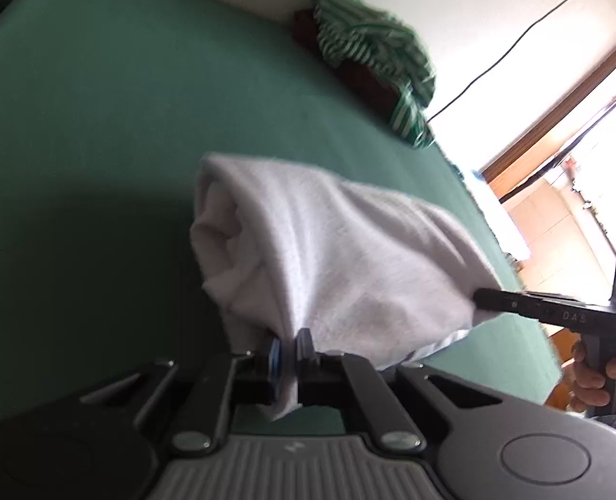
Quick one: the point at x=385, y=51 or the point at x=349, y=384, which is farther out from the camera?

The point at x=385, y=51

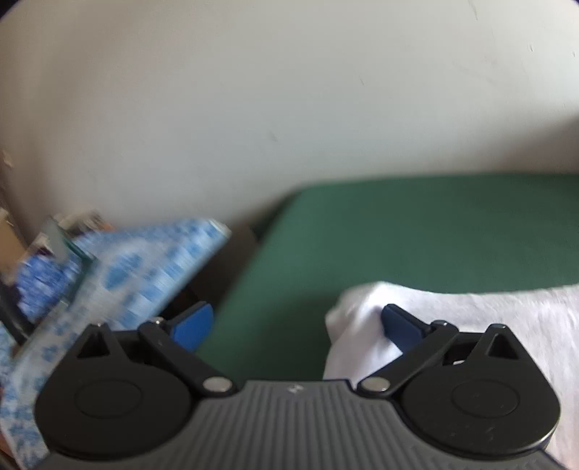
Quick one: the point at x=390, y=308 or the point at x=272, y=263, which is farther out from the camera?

The point at x=272, y=263

